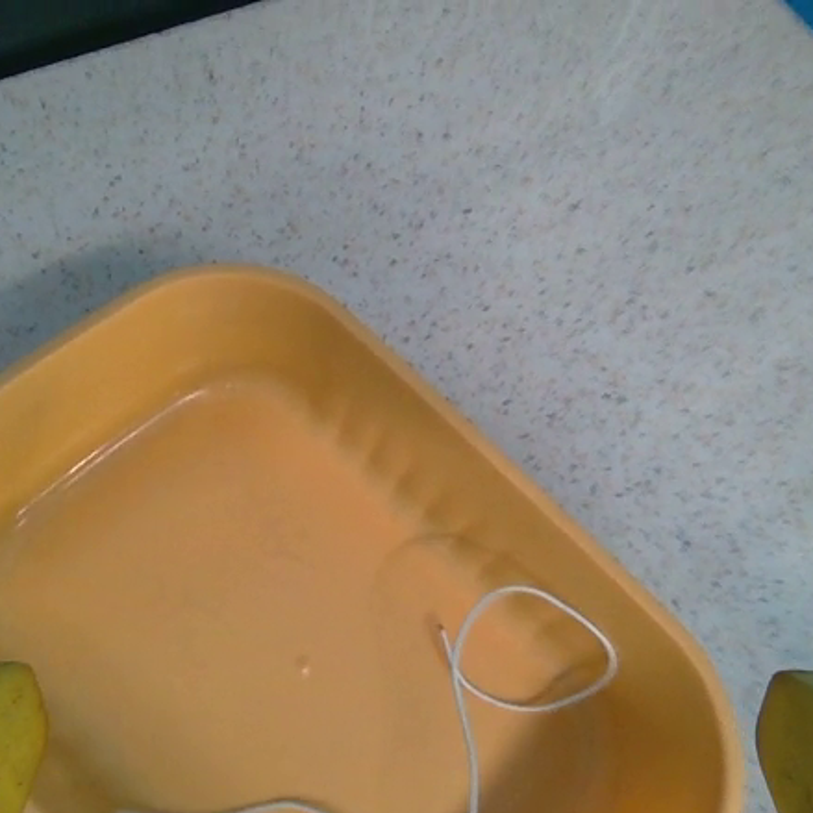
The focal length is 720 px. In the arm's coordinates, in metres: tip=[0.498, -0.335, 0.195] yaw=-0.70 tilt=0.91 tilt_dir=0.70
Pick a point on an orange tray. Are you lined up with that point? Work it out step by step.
Orange tray: at (195, 278)
Going straight down, the gripper lands at: (298, 743)
Gap right in the picture ≈ -0.046 m
Gap up in the picture ≈ 0.137 m
Picture right, in the arm's axes = (cos(yaw), sin(yaw)) = (cos(-0.70), sin(-0.70)) = (0.765, -0.644)
Picture up, in the arm's axes = (-sin(yaw), cos(yaw)) = (0.644, 0.765)
Move = gap right × picture right + gap up × picture up = -0.046 × (0.765, -0.644) + 0.137 × (0.644, 0.765) = (0.053, 0.134) m
New position = tip + move = (0.498, -0.335) + (0.053, 0.134) = (0.551, -0.201) m
Distance to move = √(0.053² + 0.134²) = 0.144 m
Lined up (within 0.02 m)? 0.144 ≥ 0.02, so no
